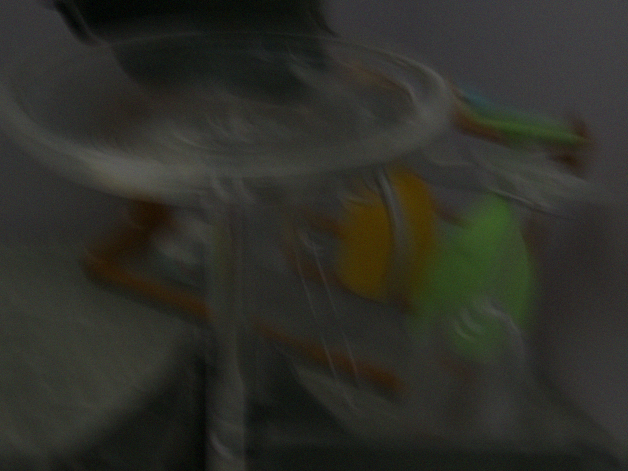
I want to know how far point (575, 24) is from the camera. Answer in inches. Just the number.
29.6

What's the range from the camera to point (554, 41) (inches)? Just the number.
30.5

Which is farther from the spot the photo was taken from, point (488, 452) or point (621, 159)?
point (621, 159)

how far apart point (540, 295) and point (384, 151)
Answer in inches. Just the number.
30.2

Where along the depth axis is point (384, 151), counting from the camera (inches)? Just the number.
3.4

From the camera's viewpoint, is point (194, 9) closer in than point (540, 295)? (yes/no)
yes

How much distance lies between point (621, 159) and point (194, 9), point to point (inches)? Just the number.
25.8

